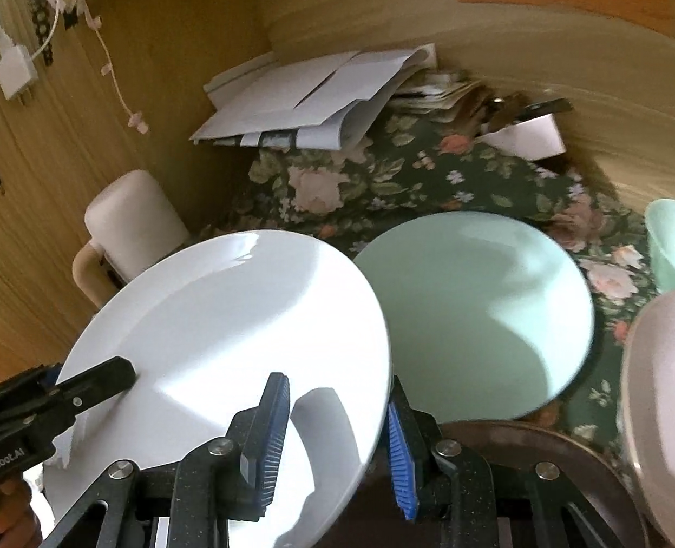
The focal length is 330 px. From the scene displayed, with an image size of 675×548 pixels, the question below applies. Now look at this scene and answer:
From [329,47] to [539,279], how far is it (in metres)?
0.332

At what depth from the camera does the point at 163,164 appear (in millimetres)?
305

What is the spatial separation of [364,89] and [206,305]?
0.174 metres

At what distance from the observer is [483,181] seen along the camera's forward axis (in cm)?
22.2

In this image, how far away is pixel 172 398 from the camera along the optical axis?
0.139 meters

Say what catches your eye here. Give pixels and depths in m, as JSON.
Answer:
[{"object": "dark round dish", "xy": [569, 453], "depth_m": 0.109}, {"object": "mint green plate", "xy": [475, 313], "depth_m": 0.211}]

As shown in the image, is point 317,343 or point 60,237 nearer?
point 317,343

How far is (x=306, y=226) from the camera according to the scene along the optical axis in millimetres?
324

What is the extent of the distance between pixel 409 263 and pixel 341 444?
0.183 metres

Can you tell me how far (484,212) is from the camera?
9.79 inches

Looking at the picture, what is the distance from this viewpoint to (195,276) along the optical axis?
0.582ft

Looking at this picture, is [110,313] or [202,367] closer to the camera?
[202,367]

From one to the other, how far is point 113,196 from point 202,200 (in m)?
0.125

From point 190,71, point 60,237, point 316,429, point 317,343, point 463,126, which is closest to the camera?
point 316,429

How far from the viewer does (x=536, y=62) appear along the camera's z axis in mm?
214

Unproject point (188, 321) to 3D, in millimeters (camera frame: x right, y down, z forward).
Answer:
(-79, 24, 163)

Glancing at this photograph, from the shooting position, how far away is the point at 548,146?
0.207m

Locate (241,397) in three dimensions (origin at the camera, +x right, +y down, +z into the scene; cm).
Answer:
(-4.0, 5.1, 12.8)
